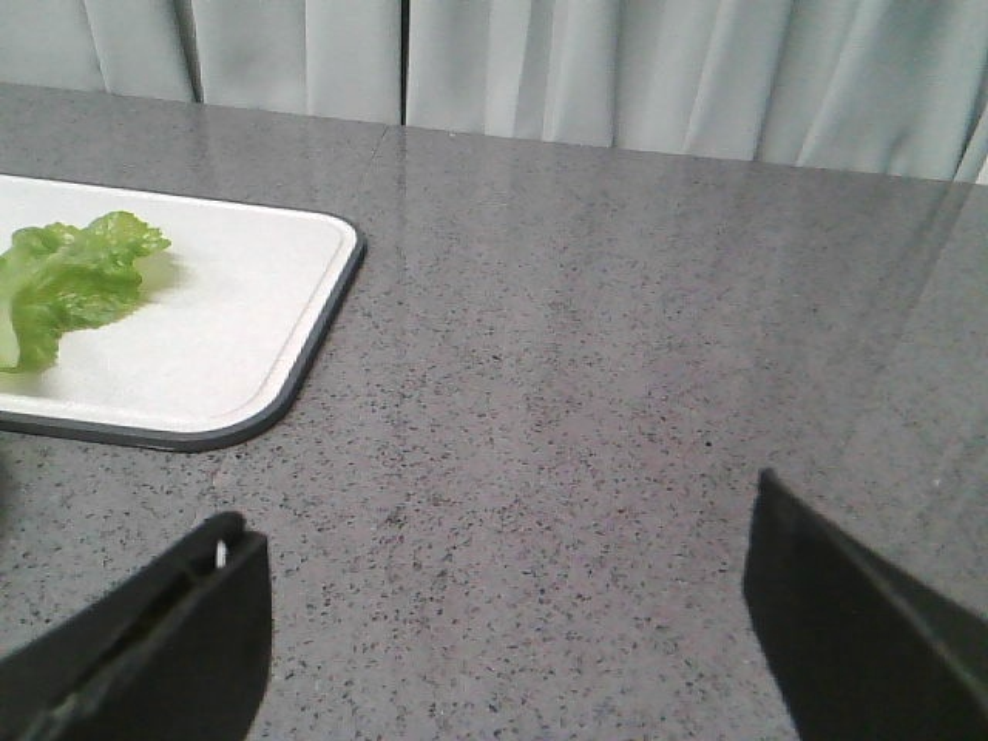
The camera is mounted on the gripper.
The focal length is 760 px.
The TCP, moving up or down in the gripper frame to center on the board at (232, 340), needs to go 7.0 cm down.
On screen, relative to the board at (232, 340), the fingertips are lower.
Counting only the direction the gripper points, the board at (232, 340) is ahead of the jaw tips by 29.6 cm.
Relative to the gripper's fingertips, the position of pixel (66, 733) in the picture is lower.
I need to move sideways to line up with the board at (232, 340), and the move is 14.7 cm to the left.
